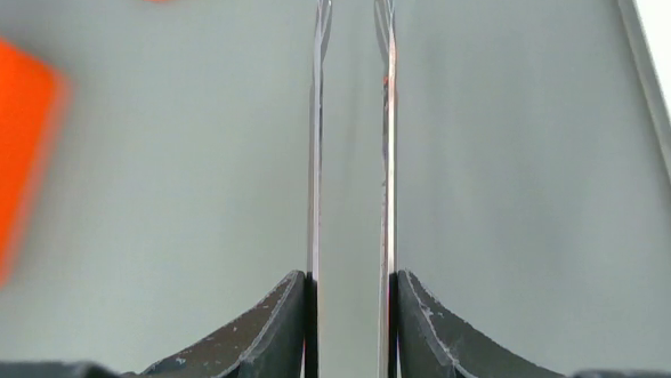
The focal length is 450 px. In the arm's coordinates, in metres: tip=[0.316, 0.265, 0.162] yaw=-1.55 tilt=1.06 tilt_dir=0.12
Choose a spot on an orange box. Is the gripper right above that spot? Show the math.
Orange box: pixel (29, 87)
Spot straight below the gripper: (391, 289)
Offset right in the picture ≈ -0.260 m
Offset up in the picture ≈ 0.143 m
Picture right, in the arm's axes = (cos(yaw), sin(yaw)) = (cos(-1.55), sin(-1.55)) = (0.021, -1.000)
Picture up, in the arm's axes = (-sin(yaw), cos(yaw)) = (1.000, 0.021)
Move = offset right × picture right + offset up × picture up = -0.260 × (0.021, -1.000) + 0.143 × (1.000, 0.021) = (0.138, 0.263) m
New position = tip + move = (0.316, 0.265) + (0.138, 0.263) = (0.454, 0.528) m
Length of the move = √(0.138² + 0.263²) = 0.297 m
Lined up (within 0.02 m)? 0.297 ≥ 0.02, so no
